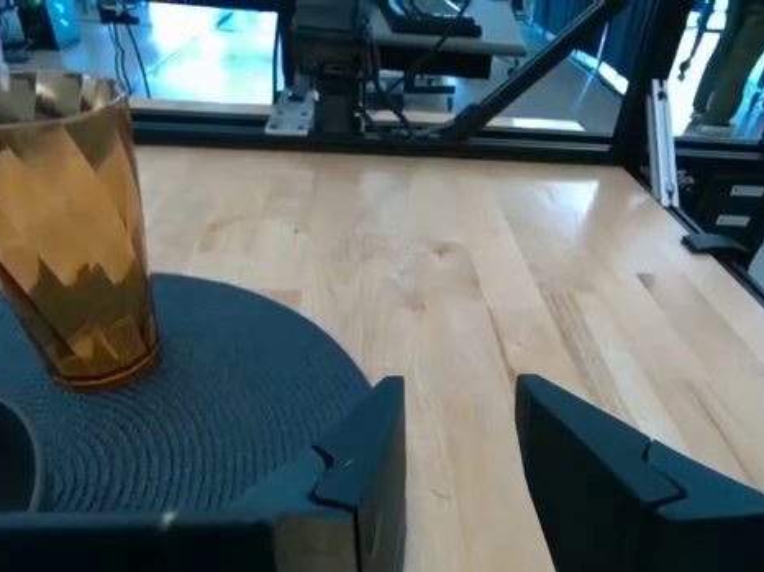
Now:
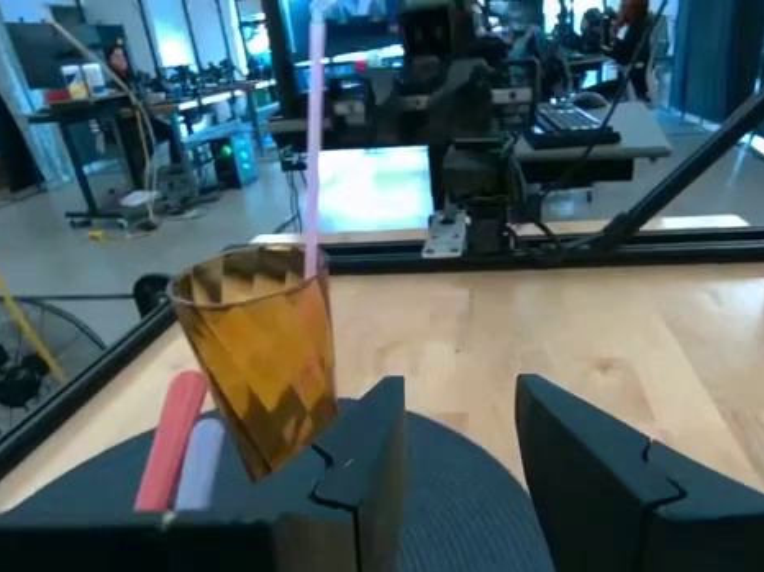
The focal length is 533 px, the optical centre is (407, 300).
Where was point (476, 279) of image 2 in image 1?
[322, 160]
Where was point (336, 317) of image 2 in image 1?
[162, 190]
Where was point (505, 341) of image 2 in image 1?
[347, 223]
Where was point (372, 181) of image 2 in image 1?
[222, 62]
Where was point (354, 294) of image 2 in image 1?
[186, 166]
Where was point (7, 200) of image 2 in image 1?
out of view
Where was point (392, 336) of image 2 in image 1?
[226, 213]
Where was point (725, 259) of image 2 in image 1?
[561, 160]
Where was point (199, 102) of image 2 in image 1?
out of view
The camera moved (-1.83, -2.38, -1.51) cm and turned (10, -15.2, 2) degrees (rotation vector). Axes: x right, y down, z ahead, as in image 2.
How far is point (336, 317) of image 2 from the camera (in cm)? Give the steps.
Same point in image 1: (162, 190)
Lens distortion: small
Without the rotation = (162, 190) rotated by (-10, 15.2, -2) degrees = (319, 295)
Shift in y = 295 - 317 = -22 px
Pixels from centre = 295 - 300 = -5 px
Depth = (focal length * move down - pixels from centre * move ahead) / shift = (533 * (-2.38) - (-5) * (-1.51)) / (-22) = (-1268.54 - 7.55) / (-22) = -1276.09 / (-22) = 58.0 cm
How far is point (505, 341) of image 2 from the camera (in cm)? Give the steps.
Same point in image 1: (347, 223)
Lens distortion: small
Without the rotation = (347, 223) rotated by (-10, 15.2, -2) degrees = (489, 317)
Shift in y = 317 - 341 = -24 px
Pixels from centre = 317 - 300 = 17 px
Depth = (focal length * move down - pixels from centre * move ahead) / shift = (533 * (-2.38) - 17 * (-1.51)) / (-24) = (-1268.54 - (-25.67)) / (-24) = -1242.87 / (-24) = 51.8 cm
